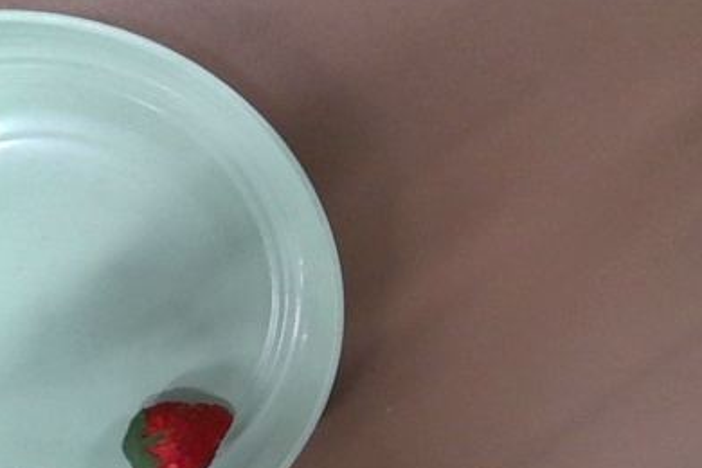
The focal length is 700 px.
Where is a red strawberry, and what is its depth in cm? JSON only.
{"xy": [170, 445], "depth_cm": 24.0}
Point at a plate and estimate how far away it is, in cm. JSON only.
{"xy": [15, 229], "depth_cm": 23.0}
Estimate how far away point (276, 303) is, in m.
0.250
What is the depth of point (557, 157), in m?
0.266
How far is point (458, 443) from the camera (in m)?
0.295
